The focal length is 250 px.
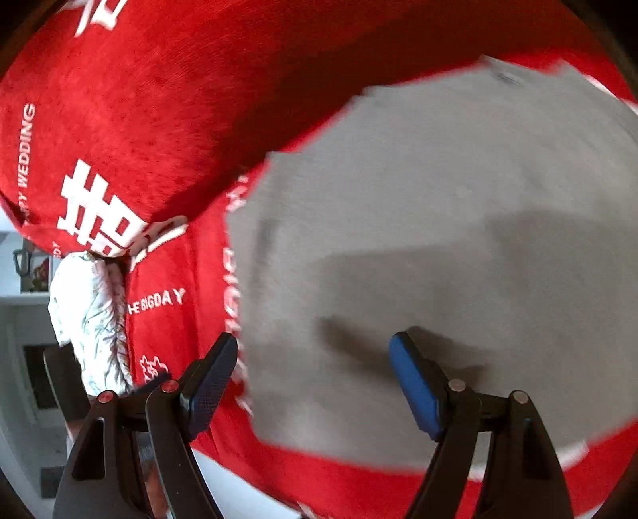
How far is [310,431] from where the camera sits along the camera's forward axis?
0.604 ft

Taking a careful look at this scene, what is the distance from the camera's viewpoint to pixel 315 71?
171 millimetres

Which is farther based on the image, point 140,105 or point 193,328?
point 193,328

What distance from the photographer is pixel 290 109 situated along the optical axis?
0.220 metres

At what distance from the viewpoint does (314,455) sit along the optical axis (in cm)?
18.0

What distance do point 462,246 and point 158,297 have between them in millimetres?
497

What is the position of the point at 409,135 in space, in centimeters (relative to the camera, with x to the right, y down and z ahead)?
(9.0, -12.6, 19.0)

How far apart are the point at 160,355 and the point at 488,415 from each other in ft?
1.676

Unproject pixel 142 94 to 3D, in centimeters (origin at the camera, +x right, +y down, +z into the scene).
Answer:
(-18.3, -18.9, 16.2)

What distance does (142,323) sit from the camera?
447 millimetres

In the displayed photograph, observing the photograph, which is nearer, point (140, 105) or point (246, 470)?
point (140, 105)

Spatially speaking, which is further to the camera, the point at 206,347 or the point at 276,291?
the point at 206,347

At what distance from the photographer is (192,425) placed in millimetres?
63

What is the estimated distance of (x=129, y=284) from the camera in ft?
1.707

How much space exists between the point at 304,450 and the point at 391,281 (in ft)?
0.575

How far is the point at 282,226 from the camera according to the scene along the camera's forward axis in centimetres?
23.0

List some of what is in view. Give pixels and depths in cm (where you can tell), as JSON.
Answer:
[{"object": "pale floor", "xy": [24, 399]}, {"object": "white patterned cloth", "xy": [85, 319]}, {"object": "grey garment", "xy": [419, 260], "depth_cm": 17.8}]

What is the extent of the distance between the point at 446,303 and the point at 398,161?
128mm
